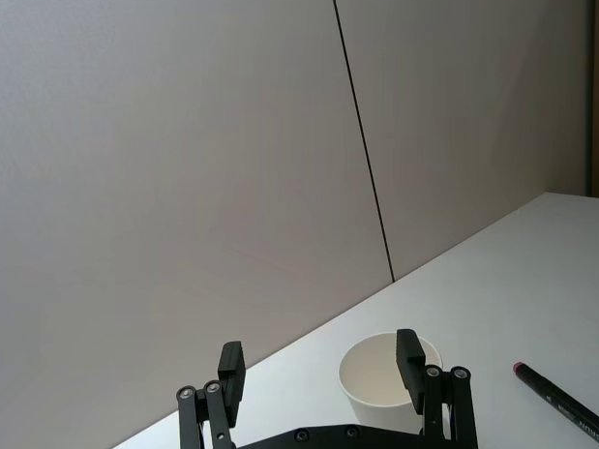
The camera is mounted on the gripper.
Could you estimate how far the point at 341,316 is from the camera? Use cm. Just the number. 57
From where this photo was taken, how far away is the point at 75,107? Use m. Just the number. 0.37
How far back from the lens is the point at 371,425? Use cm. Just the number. 28
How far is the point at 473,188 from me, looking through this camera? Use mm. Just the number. 670
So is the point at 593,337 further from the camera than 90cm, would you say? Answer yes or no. No.
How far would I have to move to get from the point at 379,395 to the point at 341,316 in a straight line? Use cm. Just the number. 23
